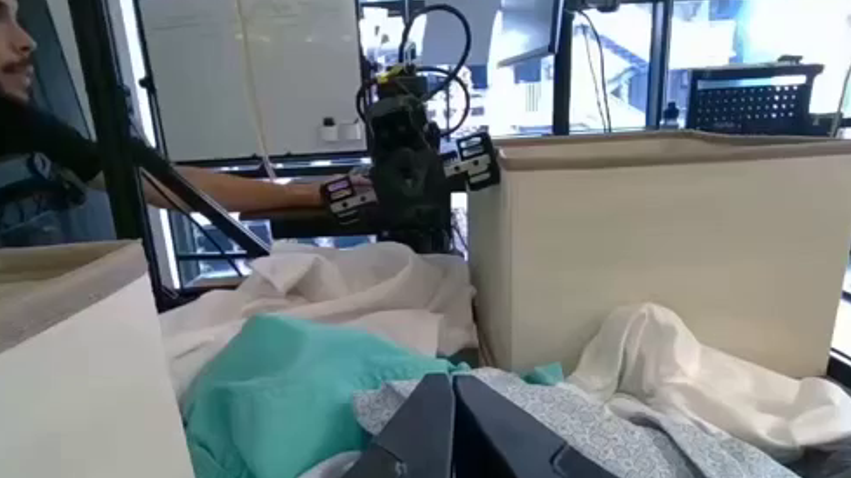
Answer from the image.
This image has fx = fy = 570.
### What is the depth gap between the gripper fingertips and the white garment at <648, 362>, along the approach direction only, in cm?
29.7

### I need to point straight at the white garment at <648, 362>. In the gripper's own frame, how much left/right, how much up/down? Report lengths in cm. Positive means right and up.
(18.0, -14.2)

